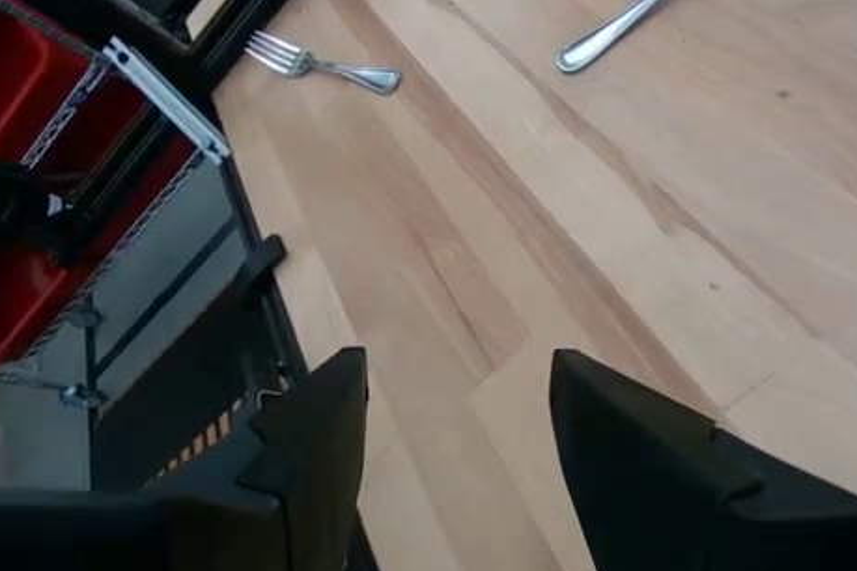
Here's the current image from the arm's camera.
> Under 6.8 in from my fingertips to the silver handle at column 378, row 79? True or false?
False.
